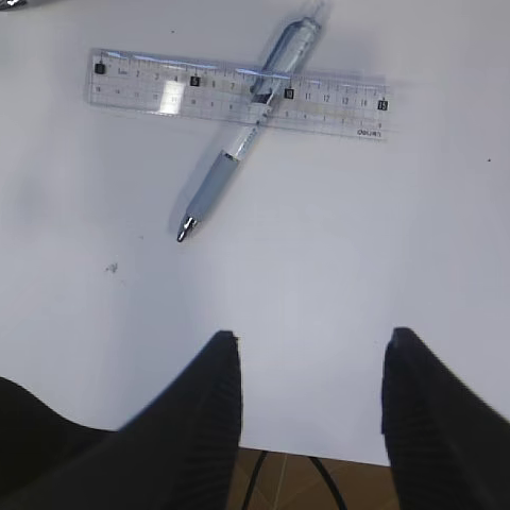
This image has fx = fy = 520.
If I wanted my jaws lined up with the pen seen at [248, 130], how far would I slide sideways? For the pen seen at [248, 130]: 30 mm to the left.
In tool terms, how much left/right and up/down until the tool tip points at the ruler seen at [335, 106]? Translate 17 mm to the right and 19 mm up.
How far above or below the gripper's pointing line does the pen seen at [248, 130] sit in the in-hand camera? 9 mm up in the tool frame.
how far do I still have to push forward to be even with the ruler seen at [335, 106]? It's 188 mm.
